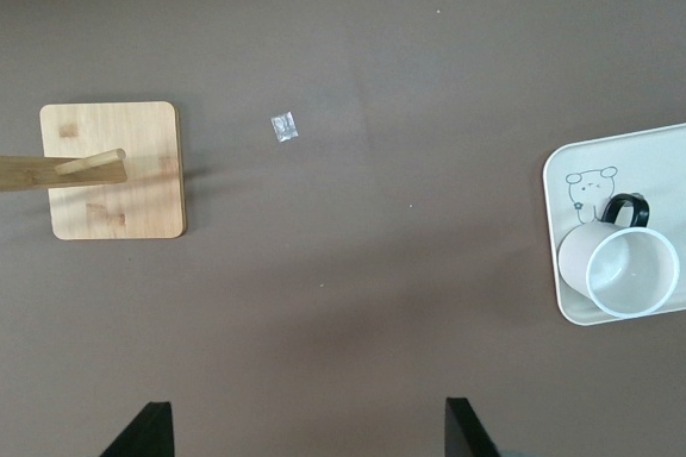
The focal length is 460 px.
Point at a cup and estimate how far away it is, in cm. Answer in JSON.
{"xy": [621, 267], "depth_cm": 55.2}
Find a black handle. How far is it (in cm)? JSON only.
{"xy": [621, 200], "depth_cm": 51.6}
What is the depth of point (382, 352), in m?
0.57
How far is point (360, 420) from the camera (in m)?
0.59
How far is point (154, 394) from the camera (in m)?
0.59
